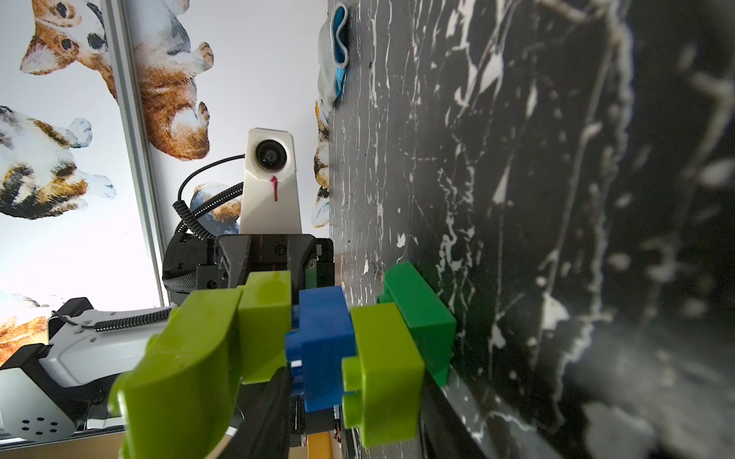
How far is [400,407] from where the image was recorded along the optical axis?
75mm

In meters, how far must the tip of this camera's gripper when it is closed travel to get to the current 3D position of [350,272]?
0.211

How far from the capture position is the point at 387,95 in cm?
15.5

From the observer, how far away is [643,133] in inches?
1.56

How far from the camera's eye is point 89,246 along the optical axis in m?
0.616

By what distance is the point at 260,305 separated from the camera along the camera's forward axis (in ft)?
0.308

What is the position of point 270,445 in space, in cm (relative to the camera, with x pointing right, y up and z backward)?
(-2.2, -5.1, -6.6)

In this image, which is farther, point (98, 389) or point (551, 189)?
point (98, 389)

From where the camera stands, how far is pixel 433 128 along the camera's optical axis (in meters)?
0.102

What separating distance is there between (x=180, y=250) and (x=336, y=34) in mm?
259

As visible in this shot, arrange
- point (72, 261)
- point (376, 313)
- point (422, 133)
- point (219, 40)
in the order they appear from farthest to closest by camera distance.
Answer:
point (72, 261) → point (219, 40) → point (422, 133) → point (376, 313)

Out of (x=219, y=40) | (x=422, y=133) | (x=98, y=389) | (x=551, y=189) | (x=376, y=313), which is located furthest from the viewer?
(x=219, y=40)

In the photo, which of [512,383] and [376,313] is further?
[376,313]

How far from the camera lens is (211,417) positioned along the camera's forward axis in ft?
0.248

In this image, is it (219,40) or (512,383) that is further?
(219,40)

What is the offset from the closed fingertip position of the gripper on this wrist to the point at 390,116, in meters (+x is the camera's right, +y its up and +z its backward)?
(0.019, 0.114, -0.055)

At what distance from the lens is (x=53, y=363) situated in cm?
23.1

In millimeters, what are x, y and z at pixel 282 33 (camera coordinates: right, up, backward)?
(-166, 414, -575)

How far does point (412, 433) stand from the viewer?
0.262ft

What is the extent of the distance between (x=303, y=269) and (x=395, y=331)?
3.73 inches

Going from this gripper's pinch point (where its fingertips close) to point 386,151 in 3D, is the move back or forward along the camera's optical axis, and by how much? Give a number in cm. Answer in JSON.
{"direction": "forward", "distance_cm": 6.5}

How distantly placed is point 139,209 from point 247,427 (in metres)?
0.738

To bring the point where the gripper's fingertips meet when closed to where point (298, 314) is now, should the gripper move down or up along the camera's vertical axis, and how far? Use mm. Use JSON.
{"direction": "up", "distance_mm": 22}

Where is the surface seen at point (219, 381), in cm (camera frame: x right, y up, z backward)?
(-4.2, -4.2, -7.8)

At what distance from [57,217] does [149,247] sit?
197 millimetres

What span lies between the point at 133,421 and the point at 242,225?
0.435 feet

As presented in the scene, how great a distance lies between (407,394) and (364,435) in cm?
1.8
